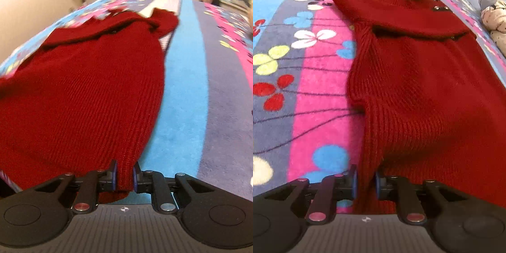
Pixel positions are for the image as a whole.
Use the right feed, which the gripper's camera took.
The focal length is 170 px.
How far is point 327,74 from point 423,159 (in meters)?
0.175

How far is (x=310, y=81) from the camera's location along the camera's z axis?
0.210m

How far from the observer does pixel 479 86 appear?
33.1 centimetres

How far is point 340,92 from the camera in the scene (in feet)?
0.718

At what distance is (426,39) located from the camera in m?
0.337

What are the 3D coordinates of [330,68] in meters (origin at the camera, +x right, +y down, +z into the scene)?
(-0.071, -0.086, 0.231)

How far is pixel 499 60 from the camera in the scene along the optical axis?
1.929ft

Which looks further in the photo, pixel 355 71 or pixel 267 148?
pixel 355 71

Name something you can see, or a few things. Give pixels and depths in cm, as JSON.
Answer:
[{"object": "striped floral fleece blanket", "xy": [267, 94], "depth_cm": 17.8}, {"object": "red knitted sweater", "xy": [428, 94], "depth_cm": 23.5}]

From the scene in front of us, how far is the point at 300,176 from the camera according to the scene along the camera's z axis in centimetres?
15.7

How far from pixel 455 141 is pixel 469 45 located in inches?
13.24

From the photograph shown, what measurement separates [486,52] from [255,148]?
0.804 m

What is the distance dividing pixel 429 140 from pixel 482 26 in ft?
3.728

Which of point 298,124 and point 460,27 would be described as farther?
point 460,27

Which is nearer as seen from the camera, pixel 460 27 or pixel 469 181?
pixel 469 181

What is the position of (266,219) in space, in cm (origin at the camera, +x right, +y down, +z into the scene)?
(-4.4, 3.7, 4.7)

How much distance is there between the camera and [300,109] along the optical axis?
0.617ft

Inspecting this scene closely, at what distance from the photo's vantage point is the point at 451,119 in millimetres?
221
